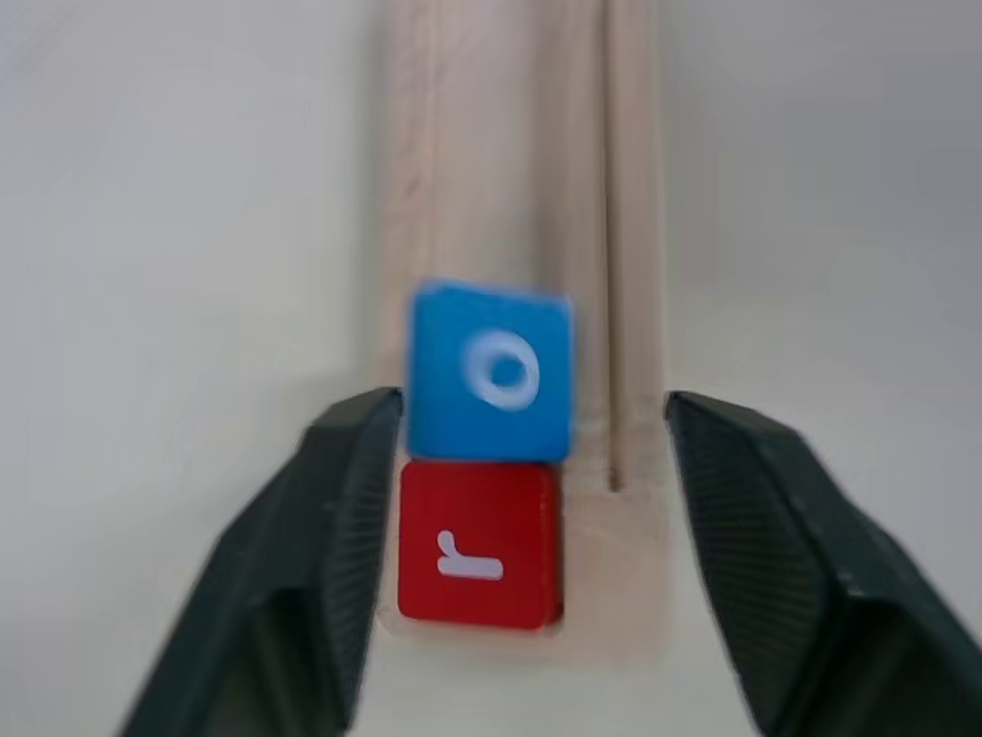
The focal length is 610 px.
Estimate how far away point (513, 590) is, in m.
0.109
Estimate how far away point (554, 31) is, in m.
0.138
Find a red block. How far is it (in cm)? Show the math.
Pixel: (479, 522)
Opposite edges: (478, 624), (483, 464)
Span in the image = √((483 - 478)² + (624 - 464)²) = 160 px
True span ≈ 2.9 cm
Depth = focal length · true span / span in the image = 610 · 2.9 / 160 = 11.1 cm
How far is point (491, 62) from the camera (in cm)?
14.1
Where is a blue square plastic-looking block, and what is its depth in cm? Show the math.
Pixel: (488, 352)
Opposite edges: (489, 460), (492, 291)
Span in the image = √((492 - 489)² + (460 - 291)²) = 169 px
True span ≈ 3.1 cm
Depth = focal length · true span / span in the image = 610 · 3.1 / 169 = 11.2 cm
